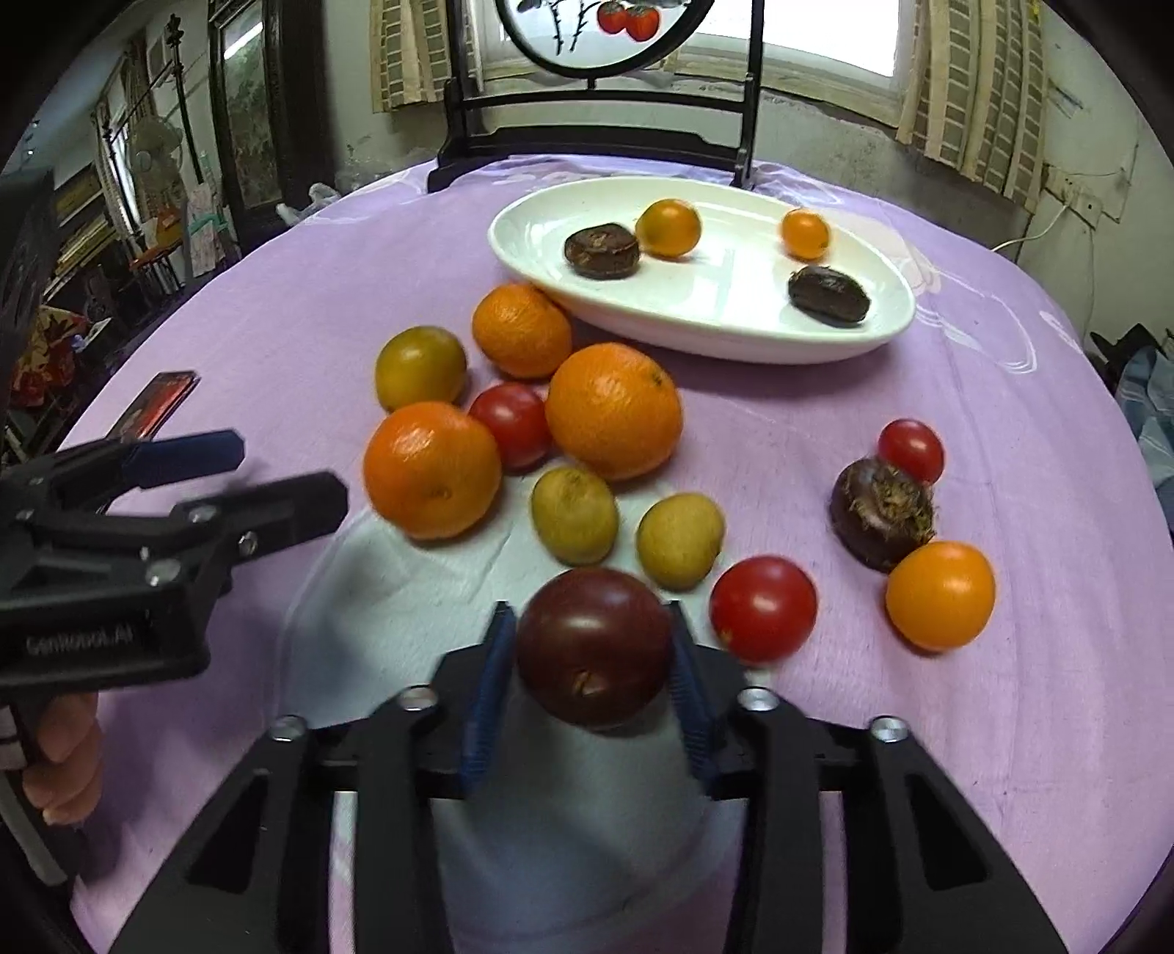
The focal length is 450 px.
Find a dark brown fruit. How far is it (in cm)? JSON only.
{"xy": [593, 634], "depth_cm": 9.4}
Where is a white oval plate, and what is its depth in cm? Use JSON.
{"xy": [719, 303], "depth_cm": 21.9}
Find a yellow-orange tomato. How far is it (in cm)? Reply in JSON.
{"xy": [939, 597], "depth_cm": 10.1}
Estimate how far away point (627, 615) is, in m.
0.097
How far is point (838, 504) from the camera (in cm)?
13.8
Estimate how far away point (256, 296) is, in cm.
27.2
